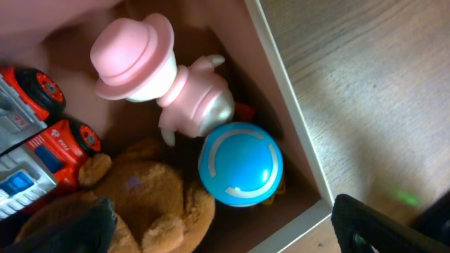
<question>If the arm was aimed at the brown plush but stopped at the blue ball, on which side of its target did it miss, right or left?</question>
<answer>right</answer>
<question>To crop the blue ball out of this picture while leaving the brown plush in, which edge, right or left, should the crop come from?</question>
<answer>right</answer>
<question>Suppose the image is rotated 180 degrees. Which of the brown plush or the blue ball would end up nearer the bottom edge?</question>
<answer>the blue ball</answer>
